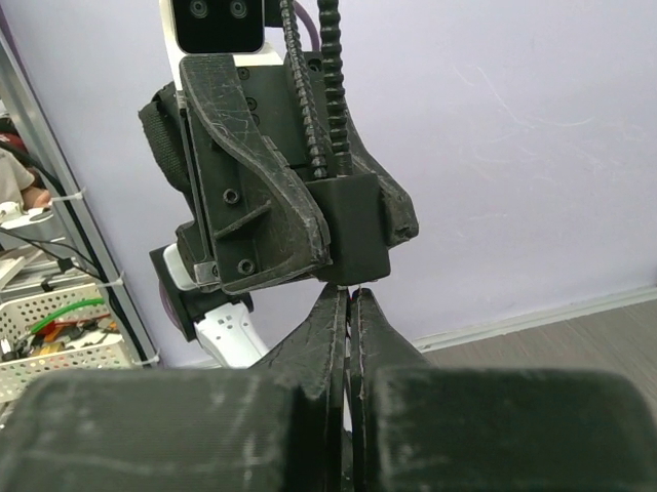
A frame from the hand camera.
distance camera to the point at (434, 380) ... 3.4 centimetres
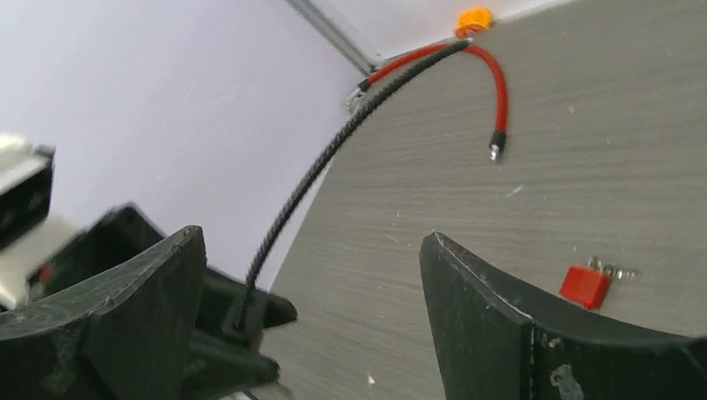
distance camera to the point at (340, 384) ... 60.4 centimetres
